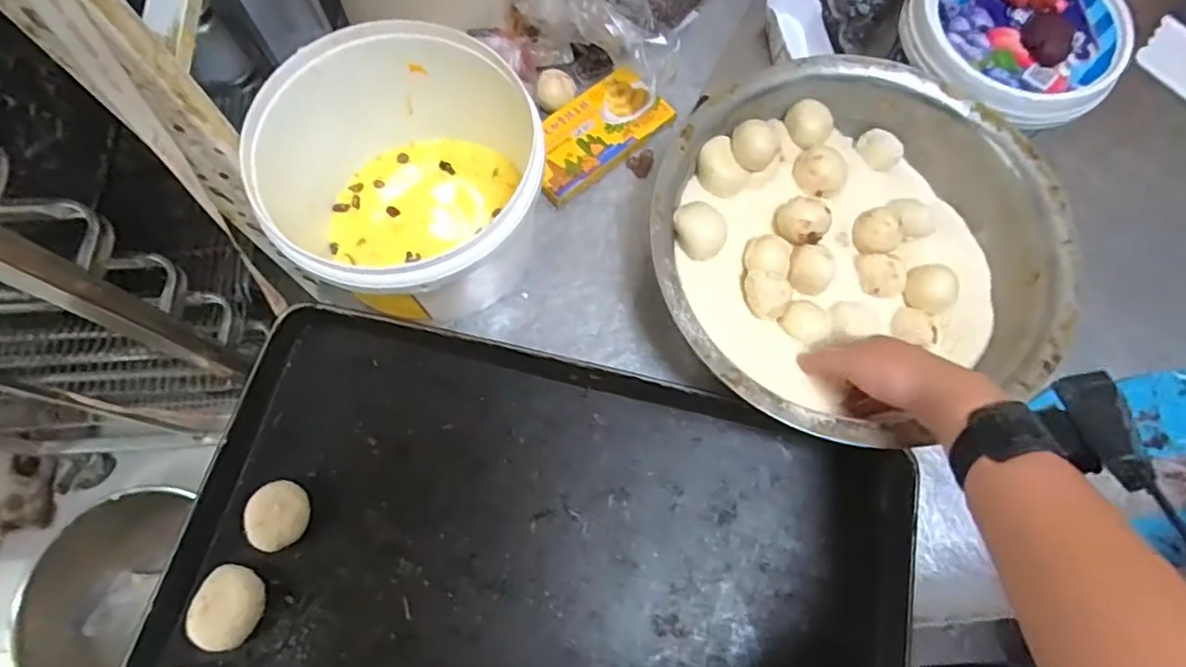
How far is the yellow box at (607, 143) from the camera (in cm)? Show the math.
Edges: (545, 195), (665, 99)
Actual size ≈ 17.0 cm
Size in the image = √((665 - 545)² + (195 - 99)²) = 154 px
Focal length ≈ 610 px
Distance = focal length × actual size / size in the image = 610 × 17.0 / 154 = 67.3 cm
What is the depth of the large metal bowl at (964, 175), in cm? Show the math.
Edges: (650, 250), (1077, 250)
Actual size ≈ 40.8 cm
Size in the image = 1077 - 650 = 427 px
Distance = focal length × actual size / size in the image = 610 × 40.8 / 427 = 58.3 cm
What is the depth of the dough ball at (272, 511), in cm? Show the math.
Edges: (277, 480), (277, 552)
Actual size ≈ 6.3 cm
Size in the image = 552 - 480 = 72 px
Distance = focal length × actual size / size in the image = 610 × 6.3 / 72 = 53.4 cm
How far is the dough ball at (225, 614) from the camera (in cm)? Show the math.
Edges: (251, 568), (203, 650)
Actual size ≈ 8.0 cm
Size in the image = √((251 - 203)² + (650 - 568)²) = 95 px
Distance = focal length × actual size / size in the image = 610 × 8.0 / 95 = 51.4 cm
